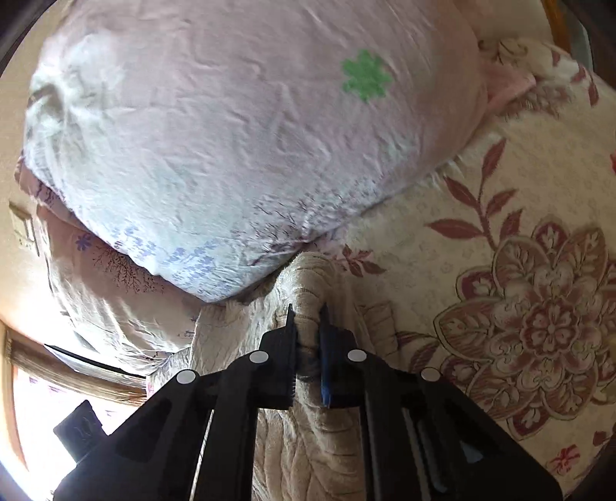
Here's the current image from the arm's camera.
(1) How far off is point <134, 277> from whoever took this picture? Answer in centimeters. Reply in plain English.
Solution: The camera is separated from point <134, 277> by 24.2 cm.
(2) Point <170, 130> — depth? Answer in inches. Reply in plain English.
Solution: The z-distance from the camera to point <170, 130> is 3.5 in.
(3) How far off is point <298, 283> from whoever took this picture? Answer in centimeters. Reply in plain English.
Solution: Seen from the camera, point <298, 283> lies at a depth of 12.5 cm.
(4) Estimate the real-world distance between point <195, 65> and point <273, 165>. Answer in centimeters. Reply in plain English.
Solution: Point <273, 165> lies at a distance from point <195, 65> of about 6.3 cm.
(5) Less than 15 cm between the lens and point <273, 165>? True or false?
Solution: true
